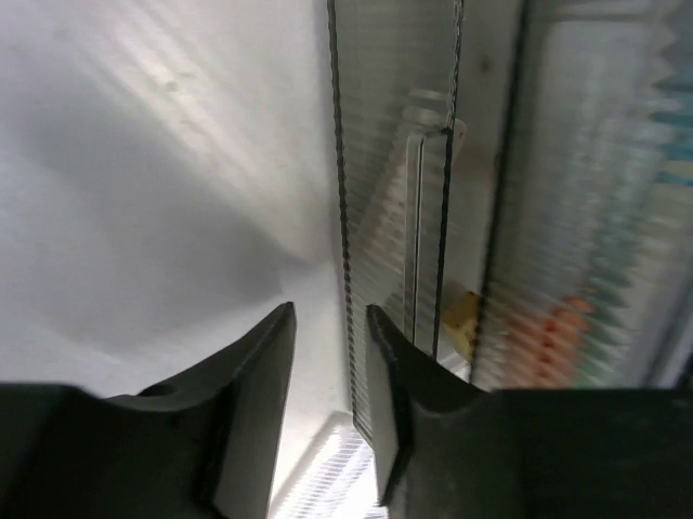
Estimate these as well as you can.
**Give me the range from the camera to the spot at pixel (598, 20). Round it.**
~8 centimetres.

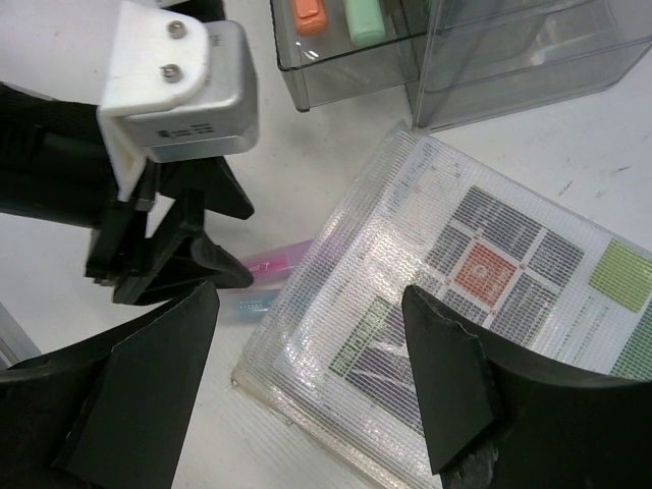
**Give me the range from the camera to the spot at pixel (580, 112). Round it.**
~31 centimetres.

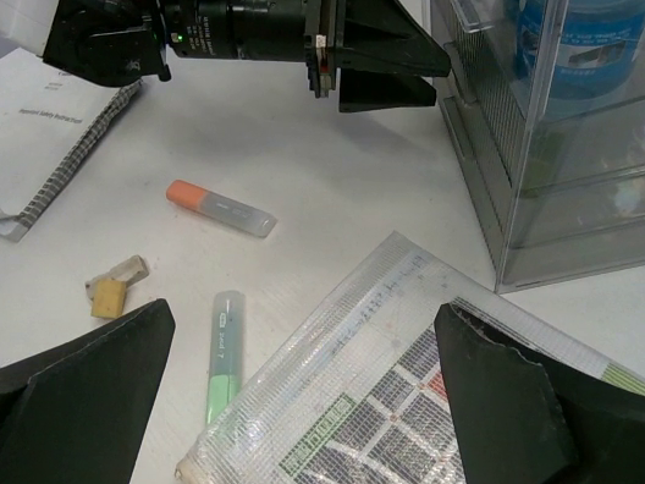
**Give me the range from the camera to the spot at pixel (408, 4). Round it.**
~59 centimetres.

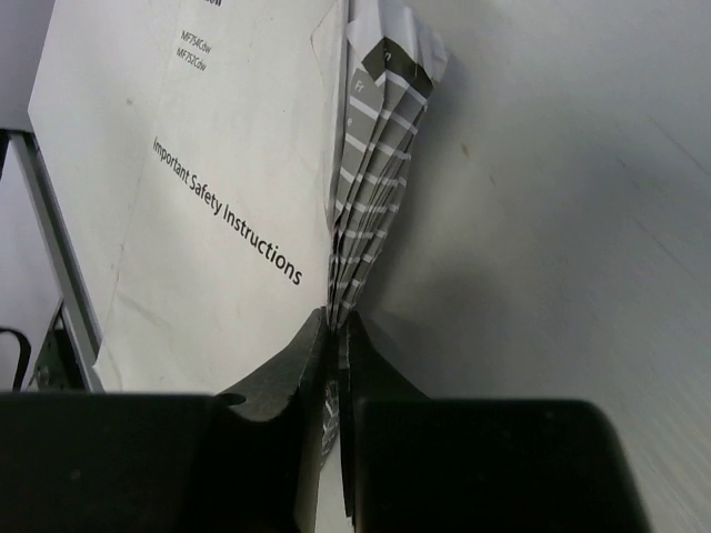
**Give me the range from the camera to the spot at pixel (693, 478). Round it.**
~9 centimetres.

